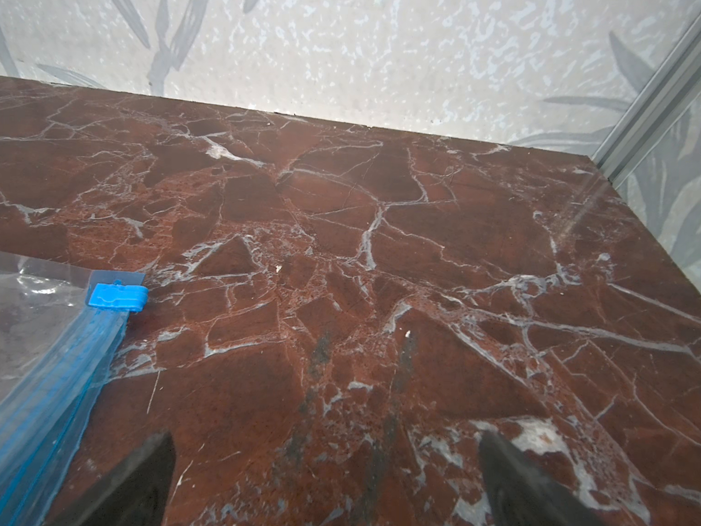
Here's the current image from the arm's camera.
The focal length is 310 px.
For the spot at pixel (668, 99) versus the spot at pixel (223, 203), the deeper object is the spot at pixel (668, 99).
The camera is separated from the spot at pixel (29, 42) by 14.5 inches.
From where the picture was taken, the spot at pixel (599, 188) is about 14.5 inches away.
Along the camera's viewing axis, the spot at pixel (313, 104) is 16.2 inches out.
Looking through the camera, the spot at pixel (620, 422) is about 7.7 inches away.
The photo places the spot at pixel (671, 371) at a depth of 8.9 inches.
The Euclidean distance from the spot at pixel (313, 104) to the spot at pixel (223, 203) measures 8.5 inches.
Straight-line distance, the spot at pixel (668, 99) to the spot at pixel (29, 42): 30.3 inches.
